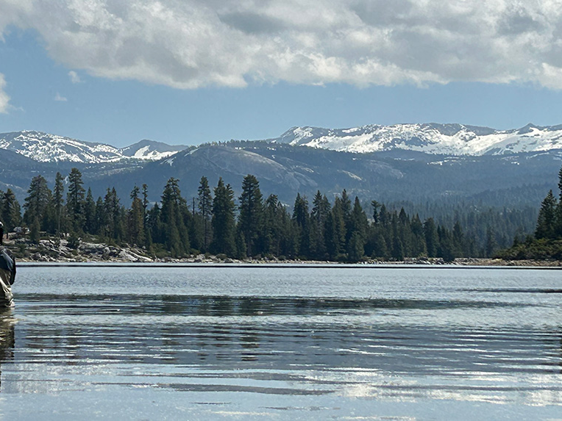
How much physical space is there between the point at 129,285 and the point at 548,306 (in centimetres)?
3711

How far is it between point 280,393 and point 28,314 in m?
20.2

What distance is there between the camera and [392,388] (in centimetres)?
1546

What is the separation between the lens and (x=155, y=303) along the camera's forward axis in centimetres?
4362

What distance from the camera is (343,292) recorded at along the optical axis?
208ft

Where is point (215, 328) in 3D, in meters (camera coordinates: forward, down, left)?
(28.24, 4.04, 2.22)

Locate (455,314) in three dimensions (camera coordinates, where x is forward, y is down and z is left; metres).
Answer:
(37.96, 4.76, -7.96)

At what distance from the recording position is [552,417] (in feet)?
42.5

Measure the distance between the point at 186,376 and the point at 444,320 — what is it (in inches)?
762

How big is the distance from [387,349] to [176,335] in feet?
22.3

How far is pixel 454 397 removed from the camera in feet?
47.7

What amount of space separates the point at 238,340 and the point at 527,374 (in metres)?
8.88

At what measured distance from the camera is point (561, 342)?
2567cm

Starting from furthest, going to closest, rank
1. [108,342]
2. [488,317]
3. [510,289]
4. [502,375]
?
[510,289]
[488,317]
[108,342]
[502,375]

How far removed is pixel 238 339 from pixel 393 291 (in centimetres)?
4349

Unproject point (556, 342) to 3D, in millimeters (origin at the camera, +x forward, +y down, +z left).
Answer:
(25639, 4045, -8458)

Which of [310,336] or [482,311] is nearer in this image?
[310,336]

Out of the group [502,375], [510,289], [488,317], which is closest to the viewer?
[502,375]

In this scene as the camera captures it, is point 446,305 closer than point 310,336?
No

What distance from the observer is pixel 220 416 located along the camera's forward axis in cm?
1250

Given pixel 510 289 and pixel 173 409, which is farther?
pixel 510 289

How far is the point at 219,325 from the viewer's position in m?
29.8

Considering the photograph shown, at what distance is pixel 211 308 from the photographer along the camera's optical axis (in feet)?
132
